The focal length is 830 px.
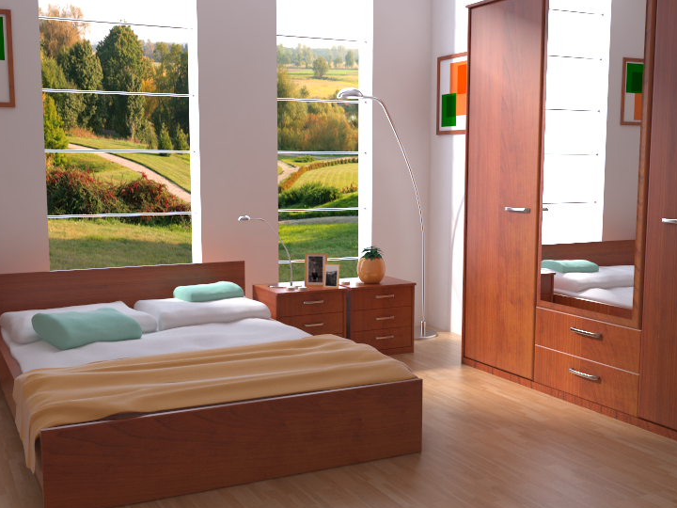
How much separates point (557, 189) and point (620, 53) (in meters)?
0.70

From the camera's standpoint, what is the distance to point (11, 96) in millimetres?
4536

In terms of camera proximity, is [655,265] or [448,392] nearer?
[655,265]

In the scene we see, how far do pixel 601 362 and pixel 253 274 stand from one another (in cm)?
231

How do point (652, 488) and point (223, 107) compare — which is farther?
point (223, 107)

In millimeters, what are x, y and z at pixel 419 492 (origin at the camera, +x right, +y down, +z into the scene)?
(283, 829, 2886)

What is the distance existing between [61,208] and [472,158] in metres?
3.65

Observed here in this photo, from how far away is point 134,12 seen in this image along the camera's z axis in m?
6.84

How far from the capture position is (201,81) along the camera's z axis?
5017 millimetres

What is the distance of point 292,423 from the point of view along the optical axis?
302cm

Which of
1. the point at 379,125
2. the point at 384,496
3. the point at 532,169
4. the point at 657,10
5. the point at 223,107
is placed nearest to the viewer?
the point at 384,496

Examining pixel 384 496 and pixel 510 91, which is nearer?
pixel 384 496

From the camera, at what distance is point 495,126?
4.40 metres

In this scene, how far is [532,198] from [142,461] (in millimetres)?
2347

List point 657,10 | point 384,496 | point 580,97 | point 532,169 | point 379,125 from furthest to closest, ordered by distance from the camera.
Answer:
point 379,125 > point 532,169 > point 580,97 > point 657,10 > point 384,496

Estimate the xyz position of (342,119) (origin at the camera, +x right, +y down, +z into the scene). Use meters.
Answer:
(0.04, -1.18, 7.38)

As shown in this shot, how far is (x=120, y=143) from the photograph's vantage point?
689cm

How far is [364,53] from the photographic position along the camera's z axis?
562 cm

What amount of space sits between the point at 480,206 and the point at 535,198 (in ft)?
1.49

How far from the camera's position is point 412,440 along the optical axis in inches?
129

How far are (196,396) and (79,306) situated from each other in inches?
67.5

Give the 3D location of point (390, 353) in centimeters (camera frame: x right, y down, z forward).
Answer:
(31, 59, 498)

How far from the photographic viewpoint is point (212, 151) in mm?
5089
